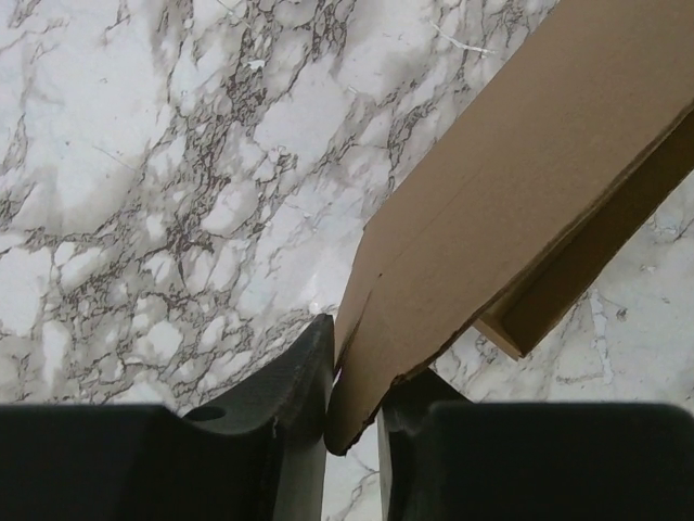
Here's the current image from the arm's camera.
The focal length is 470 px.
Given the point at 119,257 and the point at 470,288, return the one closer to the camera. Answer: the point at 470,288
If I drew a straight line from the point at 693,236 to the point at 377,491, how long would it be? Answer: 231 mm
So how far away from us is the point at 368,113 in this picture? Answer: 265 mm
